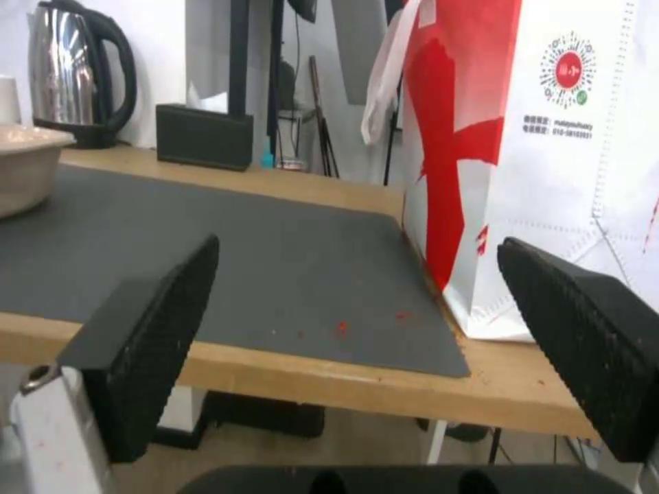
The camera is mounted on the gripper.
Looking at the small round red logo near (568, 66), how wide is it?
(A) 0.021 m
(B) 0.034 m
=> A
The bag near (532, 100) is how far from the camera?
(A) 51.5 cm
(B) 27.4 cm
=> B
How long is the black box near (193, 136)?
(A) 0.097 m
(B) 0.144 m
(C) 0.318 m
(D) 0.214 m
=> D
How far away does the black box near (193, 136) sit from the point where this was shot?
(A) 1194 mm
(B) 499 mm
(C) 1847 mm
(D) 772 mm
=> D
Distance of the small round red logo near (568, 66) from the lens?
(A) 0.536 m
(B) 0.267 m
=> B
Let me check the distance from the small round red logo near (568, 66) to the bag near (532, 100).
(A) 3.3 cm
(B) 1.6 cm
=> A
